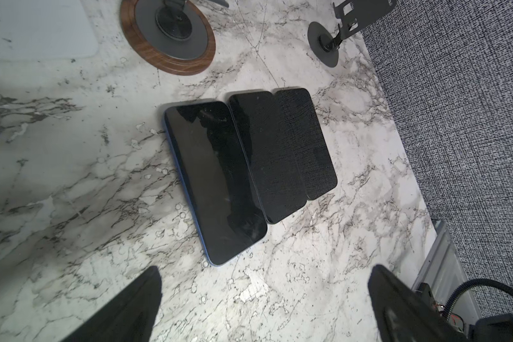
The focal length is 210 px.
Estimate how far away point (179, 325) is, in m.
0.17
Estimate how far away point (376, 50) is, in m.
0.56
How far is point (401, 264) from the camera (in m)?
0.38
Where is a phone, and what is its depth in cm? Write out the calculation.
Pixel: (201, 129)
Endpoints: (192, 104), (240, 252)
Size in the image = sqrt((240 - 192)**2 + (252 - 104)**2) = 156 px
Physical size ~ 14.5 cm
Depth = focal length * physical size / size in the image = 210 * 14.5 / 156 = 19.5 cm
